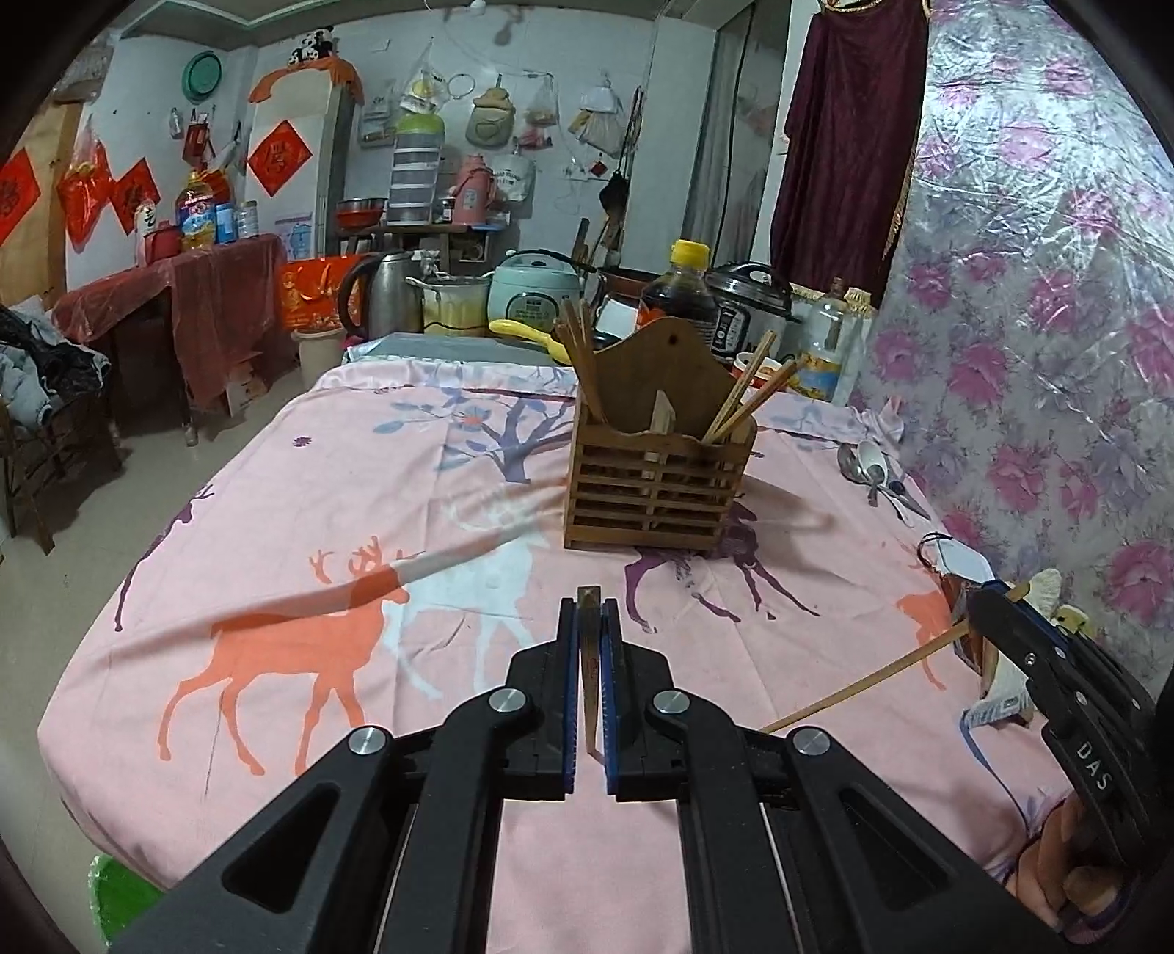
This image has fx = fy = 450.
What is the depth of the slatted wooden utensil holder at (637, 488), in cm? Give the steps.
Physical size: about 20.3 cm
Edges: (652, 547), (676, 319)
Apparent size = sqrt((676 - 652)^2 + (547 - 319)^2) = 229 px
Distance from the camera = focal length * physical size / apparent size = 450 * 20.3 / 229 = 39.9 cm
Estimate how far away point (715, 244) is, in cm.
204.6
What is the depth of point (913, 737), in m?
0.253
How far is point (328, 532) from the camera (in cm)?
35.7
